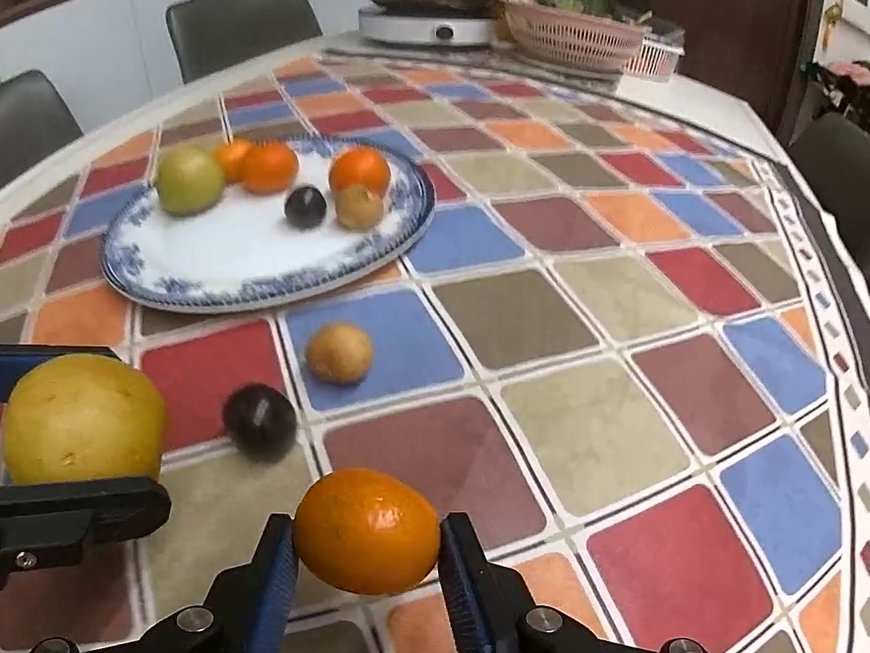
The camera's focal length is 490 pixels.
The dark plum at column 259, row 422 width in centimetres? 3.0
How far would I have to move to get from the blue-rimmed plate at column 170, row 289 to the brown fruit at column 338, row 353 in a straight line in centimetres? 11.1
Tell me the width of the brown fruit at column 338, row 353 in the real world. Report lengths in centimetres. 2.8
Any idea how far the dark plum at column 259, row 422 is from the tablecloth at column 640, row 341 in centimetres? 18.8
